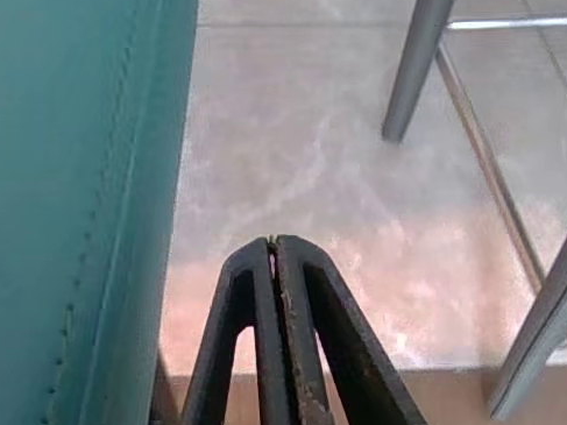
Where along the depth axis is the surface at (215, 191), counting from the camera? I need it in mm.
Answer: 975 mm
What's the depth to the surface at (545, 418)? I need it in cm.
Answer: 81.1 cm
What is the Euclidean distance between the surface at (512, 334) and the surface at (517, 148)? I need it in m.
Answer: 0.315 m
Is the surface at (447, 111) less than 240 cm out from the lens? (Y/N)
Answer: Y
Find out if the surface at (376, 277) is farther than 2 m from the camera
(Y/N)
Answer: N
